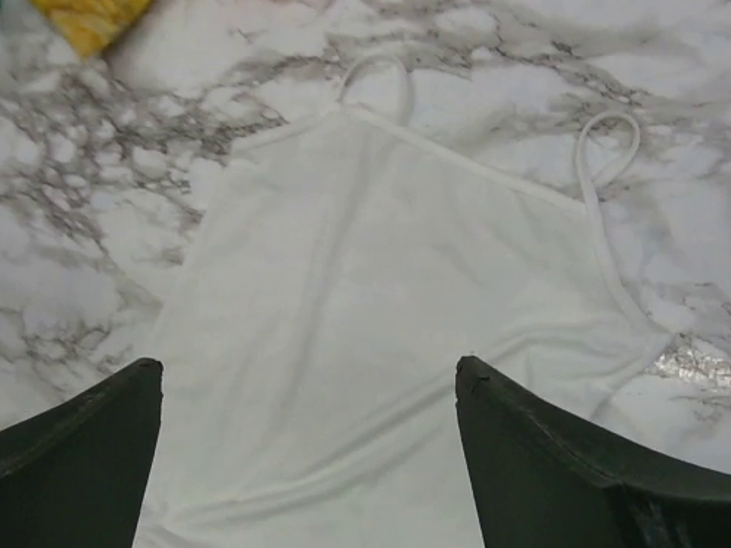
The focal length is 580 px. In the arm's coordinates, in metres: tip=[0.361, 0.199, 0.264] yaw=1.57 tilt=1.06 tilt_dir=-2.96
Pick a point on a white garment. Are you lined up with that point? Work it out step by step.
White garment: pixel (360, 258)
Going straight down, the gripper lands at: (438, 381)
Offset right in the image ≈ -0.051 m
Offset up in the image ≈ 0.086 m
Image right, in the arm's axes = (cos(yaw), sin(yaw)) = (cos(1.57), sin(1.57)) = (0.001, 1.000)
Image up, in the arm's axes = (-sin(yaw), cos(yaw)) = (-1.000, 0.001)
Move = offset right × image right + offset up × image up = -0.051 × (0.001, 1.000) + 0.086 × (-1.000, 0.001) = (-0.086, -0.051) m
Target = tip + move = (0.361, 0.199) + (-0.086, -0.051) = (0.275, 0.148) m
Length of the move = √((-0.086)² + (-0.051)²) = 0.100 m
Lined up (within 0.02 m)? 0.100 ≥ 0.02, so no
